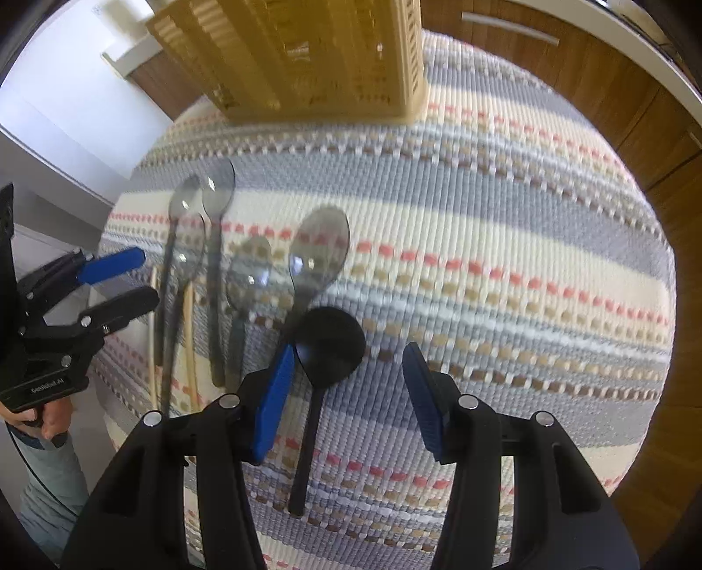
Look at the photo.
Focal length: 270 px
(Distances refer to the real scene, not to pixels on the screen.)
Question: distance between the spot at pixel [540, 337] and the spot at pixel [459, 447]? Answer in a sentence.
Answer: Going straight from the spot at pixel [540, 337] to the spot at pixel [459, 447] covers 9.6 cm.

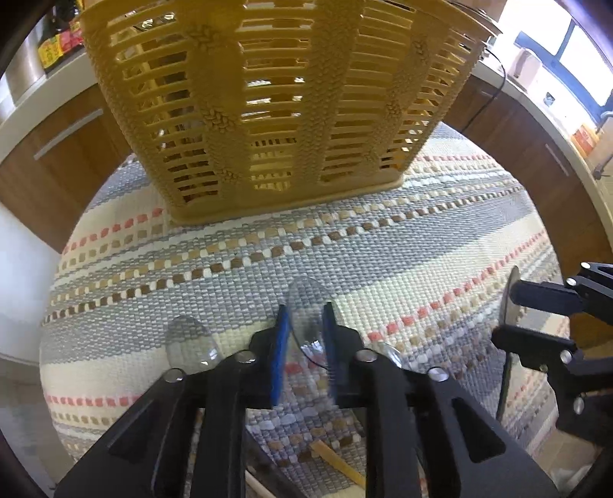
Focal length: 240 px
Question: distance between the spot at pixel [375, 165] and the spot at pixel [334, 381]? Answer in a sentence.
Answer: Going straight from the spot at pixel [375, 165] to the spot at pixel [334, 381] covers 13.0 cm.

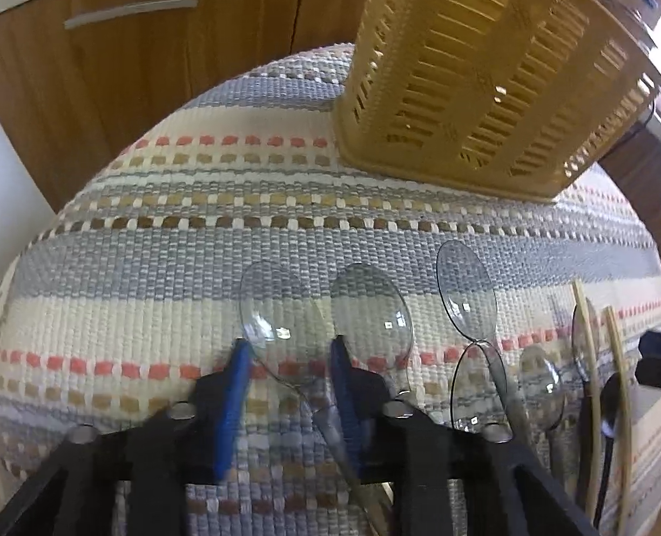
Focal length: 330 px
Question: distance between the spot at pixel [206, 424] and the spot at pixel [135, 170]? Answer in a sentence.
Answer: Going straight from the spot at pixel [206, 424] to the spot at pixel [135, 170] covers 14.0 cm.

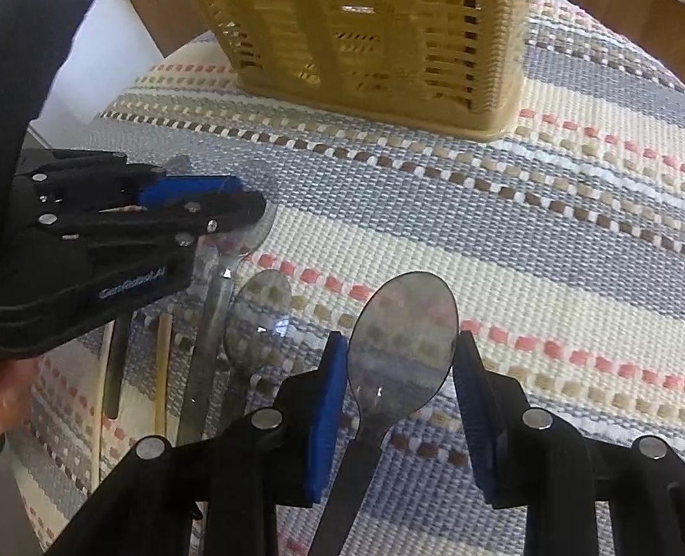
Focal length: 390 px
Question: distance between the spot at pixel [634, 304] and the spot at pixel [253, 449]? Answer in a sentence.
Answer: Going straight from the spot at pixel [634, 304] to the spot at pixel [253, 449] covers 17.0 cm.

